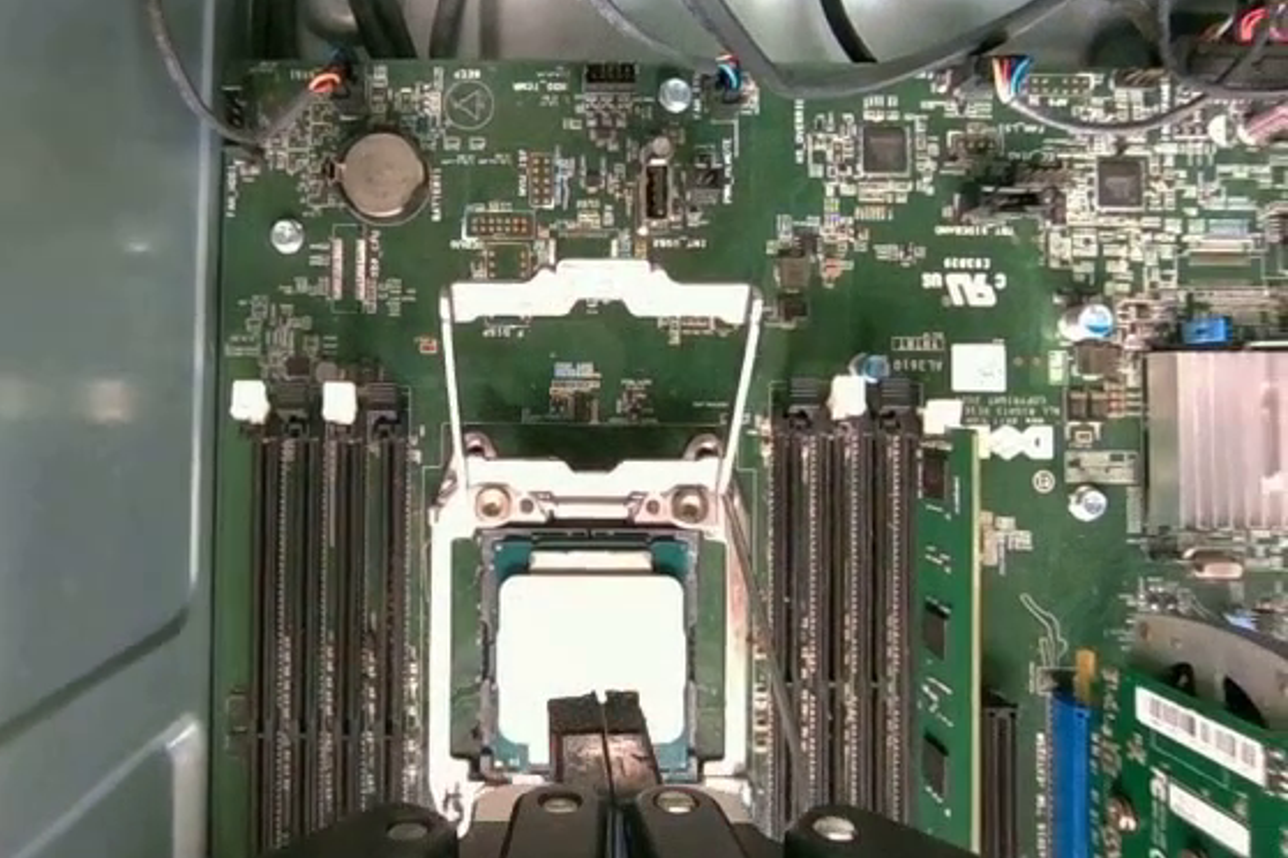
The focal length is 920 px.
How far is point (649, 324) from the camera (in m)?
0.222
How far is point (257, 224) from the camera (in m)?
0.224
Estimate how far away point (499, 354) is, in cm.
22.3
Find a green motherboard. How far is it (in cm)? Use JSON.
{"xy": [875, 326], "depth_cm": 22.2}
